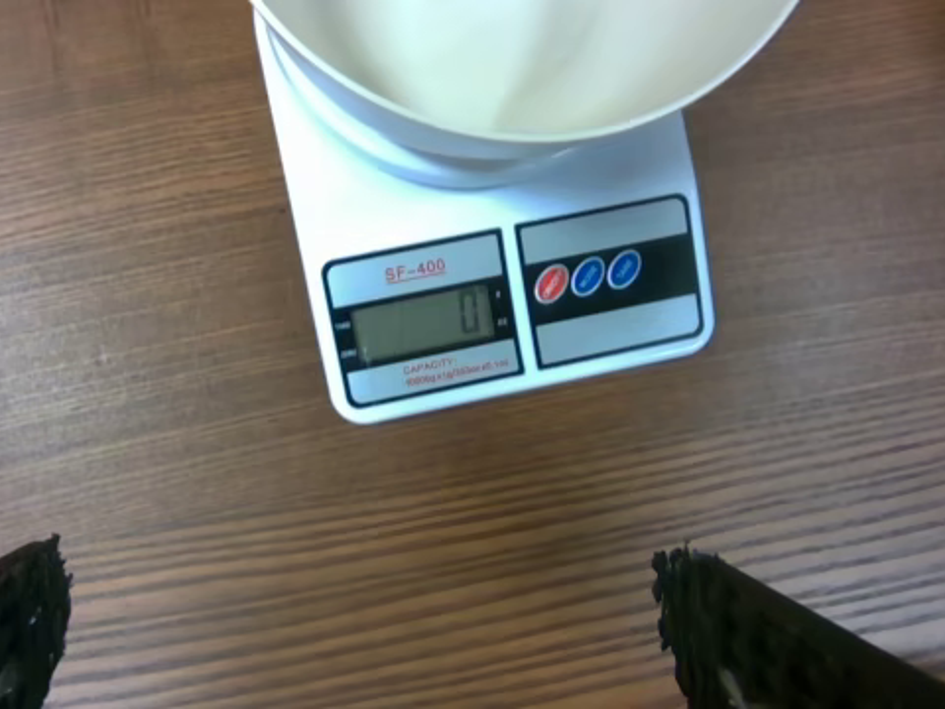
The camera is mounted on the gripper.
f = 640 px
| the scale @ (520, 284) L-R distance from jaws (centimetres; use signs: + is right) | +5.3 |
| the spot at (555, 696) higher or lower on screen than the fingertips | lower |
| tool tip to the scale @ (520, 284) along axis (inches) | 6.1 |
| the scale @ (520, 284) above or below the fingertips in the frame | above |
